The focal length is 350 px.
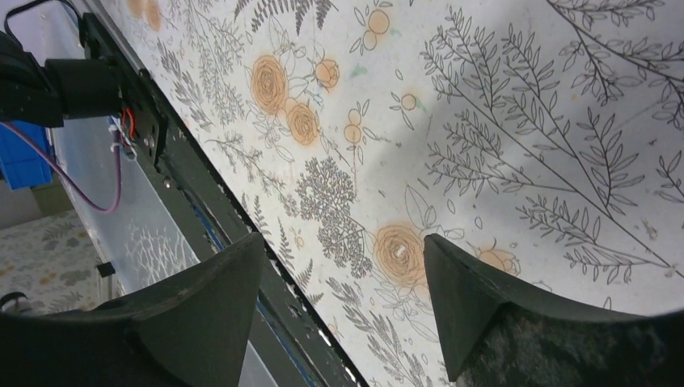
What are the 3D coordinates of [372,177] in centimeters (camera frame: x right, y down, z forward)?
(1.8, -0.9, 20.6)

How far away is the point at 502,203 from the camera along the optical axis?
0.160m

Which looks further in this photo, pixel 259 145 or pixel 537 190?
pixel 259 145

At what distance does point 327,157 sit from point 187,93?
0.179 metres

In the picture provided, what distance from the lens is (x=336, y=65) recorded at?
0.662 ft

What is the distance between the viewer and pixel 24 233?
6.201 feet

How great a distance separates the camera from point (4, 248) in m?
1.822

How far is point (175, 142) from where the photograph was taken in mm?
364

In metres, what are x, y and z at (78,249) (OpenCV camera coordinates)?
(-1.438, 0.304, 1.899)

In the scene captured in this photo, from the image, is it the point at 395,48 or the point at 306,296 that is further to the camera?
the point at 306,296

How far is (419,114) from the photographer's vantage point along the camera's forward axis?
17.6 cm

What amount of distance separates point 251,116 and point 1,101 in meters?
0.239

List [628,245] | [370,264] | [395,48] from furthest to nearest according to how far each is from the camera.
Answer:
[370,264], [395,48], [628,245]

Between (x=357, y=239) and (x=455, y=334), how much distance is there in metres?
0.124

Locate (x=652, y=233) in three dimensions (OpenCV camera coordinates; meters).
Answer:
(0.114, 0.015, 0.126)

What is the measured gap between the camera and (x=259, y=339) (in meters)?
0.347

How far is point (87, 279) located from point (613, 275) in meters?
2.253

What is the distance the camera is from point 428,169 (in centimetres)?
18.1

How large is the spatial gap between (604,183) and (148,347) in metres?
0.156

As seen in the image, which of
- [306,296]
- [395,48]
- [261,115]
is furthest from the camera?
[306,296]

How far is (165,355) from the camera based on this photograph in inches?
2.71

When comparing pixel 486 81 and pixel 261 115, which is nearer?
pixel 486 81

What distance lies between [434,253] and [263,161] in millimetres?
178
